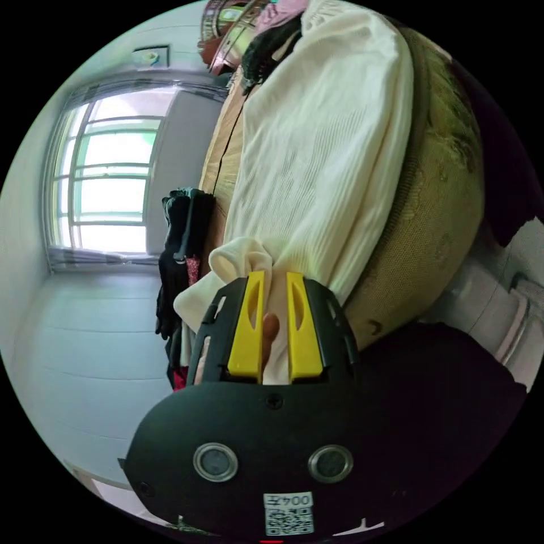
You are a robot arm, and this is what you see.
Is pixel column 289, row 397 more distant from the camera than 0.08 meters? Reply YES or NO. NO
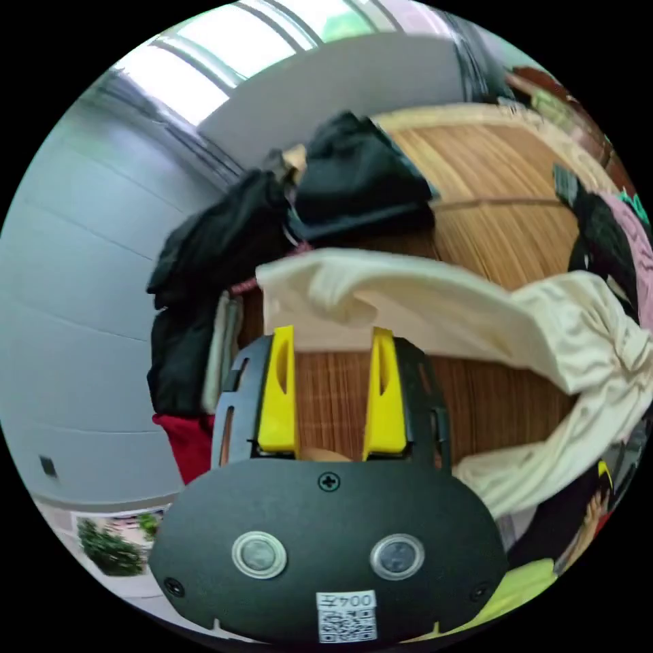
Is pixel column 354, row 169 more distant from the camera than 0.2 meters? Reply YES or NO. YES
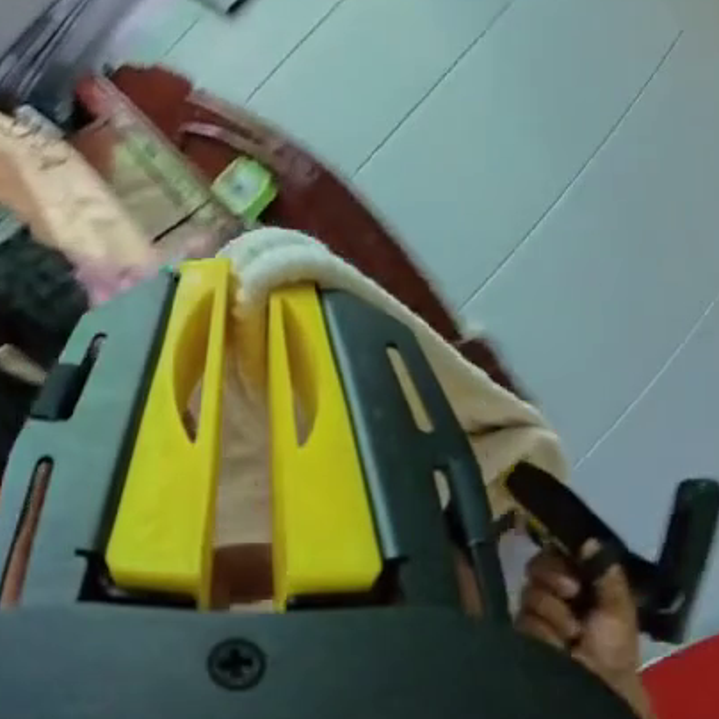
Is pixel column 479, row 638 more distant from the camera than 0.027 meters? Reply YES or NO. YES
